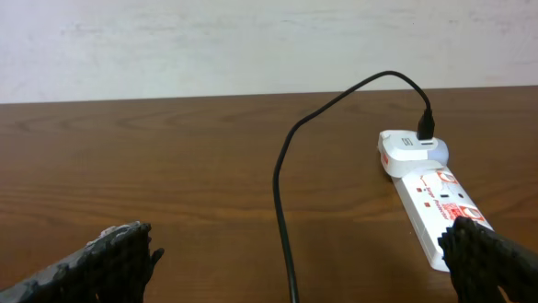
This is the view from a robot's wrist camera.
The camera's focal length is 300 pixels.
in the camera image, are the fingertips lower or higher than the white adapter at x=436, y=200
In the camera image, the fingertips appear lower than the white adapter at x=436, y=200.

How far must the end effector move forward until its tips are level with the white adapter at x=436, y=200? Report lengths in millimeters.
It's 175 millimeters.

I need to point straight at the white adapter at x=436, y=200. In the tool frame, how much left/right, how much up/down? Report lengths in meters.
Go 0.144 meters right and 0.107 meters down.

